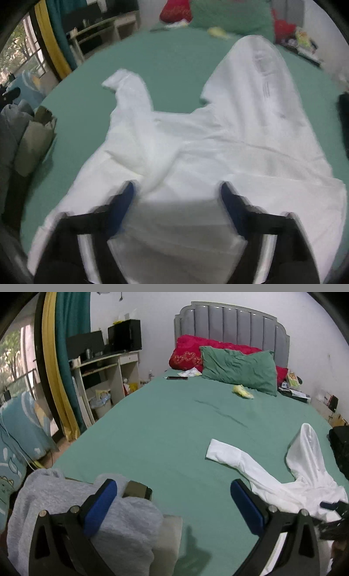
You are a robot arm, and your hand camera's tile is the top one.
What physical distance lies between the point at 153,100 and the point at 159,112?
0.126 ft

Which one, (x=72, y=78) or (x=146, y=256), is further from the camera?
(x=72, y=78)

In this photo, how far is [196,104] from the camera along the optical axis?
0.24m

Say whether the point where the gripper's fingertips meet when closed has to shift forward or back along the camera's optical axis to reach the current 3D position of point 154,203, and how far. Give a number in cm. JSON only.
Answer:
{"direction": "forward", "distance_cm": 2.7}

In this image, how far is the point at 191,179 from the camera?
0.544 feet

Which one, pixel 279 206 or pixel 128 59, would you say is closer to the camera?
pixel 279 206

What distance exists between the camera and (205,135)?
7.59 inches

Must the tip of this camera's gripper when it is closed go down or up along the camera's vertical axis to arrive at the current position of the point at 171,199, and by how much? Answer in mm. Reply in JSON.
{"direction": "down", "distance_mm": 30}

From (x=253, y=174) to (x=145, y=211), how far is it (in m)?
0.15

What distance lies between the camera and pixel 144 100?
254 millimetres

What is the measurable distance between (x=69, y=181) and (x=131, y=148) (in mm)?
143

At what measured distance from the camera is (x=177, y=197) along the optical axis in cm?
15.7

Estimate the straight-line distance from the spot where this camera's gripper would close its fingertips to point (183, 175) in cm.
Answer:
4.2

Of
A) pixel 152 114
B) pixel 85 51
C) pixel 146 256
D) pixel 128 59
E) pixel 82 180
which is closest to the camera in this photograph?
pixel 146 256

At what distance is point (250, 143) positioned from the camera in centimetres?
17.5

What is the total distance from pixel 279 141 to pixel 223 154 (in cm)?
10.6

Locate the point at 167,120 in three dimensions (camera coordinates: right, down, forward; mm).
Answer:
(-11, -42, 219)

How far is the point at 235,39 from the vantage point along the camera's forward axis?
0.46 meters

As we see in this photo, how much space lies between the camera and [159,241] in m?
0.13

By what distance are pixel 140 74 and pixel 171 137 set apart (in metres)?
0.23

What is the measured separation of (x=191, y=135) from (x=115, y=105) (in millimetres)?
180

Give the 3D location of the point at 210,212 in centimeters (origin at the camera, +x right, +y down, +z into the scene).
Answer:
(4.4, 8.1, 14.4)

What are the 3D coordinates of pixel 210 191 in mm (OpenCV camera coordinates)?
(46, 57, 157)

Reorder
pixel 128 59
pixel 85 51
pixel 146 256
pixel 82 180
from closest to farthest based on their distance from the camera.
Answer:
pixel 146 256, pixel 82 180, pixel 128 59, pixel 85 51

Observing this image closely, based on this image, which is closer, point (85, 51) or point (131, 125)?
point (131, 125)

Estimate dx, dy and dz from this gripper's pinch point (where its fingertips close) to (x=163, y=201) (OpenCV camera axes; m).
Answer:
(-0.015, 0.033, 0.027)

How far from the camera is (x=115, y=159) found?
0.19m
